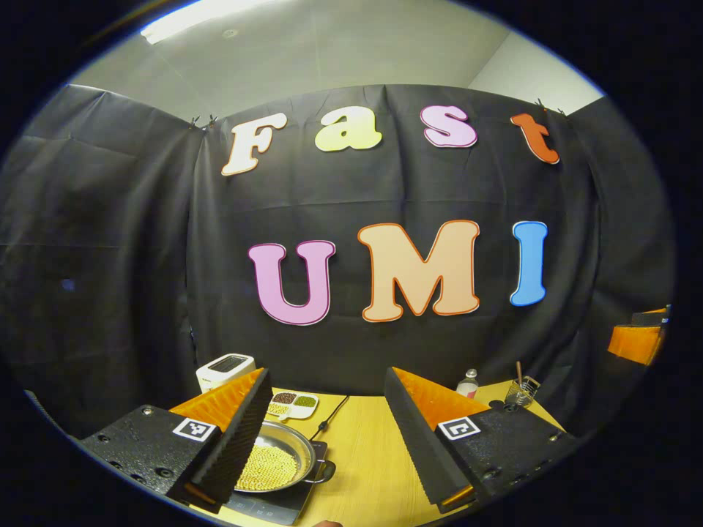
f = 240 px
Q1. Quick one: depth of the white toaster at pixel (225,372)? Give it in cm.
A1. Around 56.4 centimetres

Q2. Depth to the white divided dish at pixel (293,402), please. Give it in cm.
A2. Around 61.4 centimetres

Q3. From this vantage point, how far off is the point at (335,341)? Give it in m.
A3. Around 0.686 metres

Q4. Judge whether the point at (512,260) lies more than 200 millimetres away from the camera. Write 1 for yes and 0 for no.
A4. 1

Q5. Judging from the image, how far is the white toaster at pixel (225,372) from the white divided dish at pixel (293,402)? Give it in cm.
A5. Around 24.6 centimetres

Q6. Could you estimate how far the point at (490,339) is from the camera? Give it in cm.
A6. Around 62.3 centimetres

